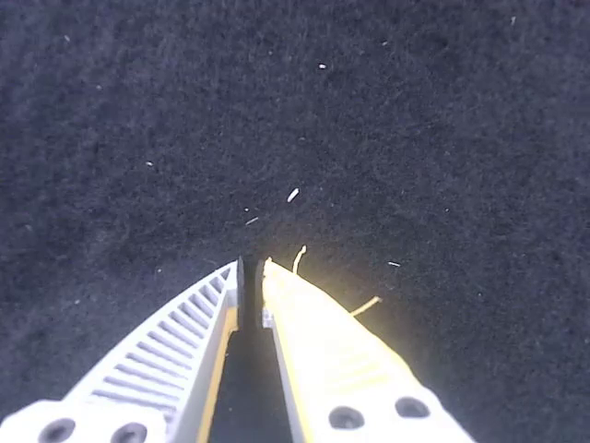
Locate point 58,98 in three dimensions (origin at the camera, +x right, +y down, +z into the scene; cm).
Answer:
(-6.7, -3.5, 12.5)

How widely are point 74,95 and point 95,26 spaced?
0.071 ft

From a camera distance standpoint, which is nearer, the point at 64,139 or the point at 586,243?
the point at 64,139

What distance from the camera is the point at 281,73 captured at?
134 millimetres

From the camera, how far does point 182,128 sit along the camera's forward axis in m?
0.130

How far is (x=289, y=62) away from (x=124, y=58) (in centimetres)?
5.0

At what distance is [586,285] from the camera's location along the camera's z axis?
0.152 m

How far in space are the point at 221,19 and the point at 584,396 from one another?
0.613 ft

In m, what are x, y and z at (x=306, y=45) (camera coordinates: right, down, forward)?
(0.007, -0.055, 0.136)

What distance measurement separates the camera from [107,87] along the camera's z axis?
0.414 feet

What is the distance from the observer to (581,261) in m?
0.152

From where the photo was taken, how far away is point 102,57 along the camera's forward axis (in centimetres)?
12.5

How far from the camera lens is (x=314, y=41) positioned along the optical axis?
136mm

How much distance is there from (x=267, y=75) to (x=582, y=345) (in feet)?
0.489

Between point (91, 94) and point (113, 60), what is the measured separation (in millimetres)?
12

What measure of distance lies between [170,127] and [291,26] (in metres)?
0.051

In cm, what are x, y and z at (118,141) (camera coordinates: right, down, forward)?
(-5.1, -2.2, 12.8)

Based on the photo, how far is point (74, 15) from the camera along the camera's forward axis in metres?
0.125

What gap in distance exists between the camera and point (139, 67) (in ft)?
0.416
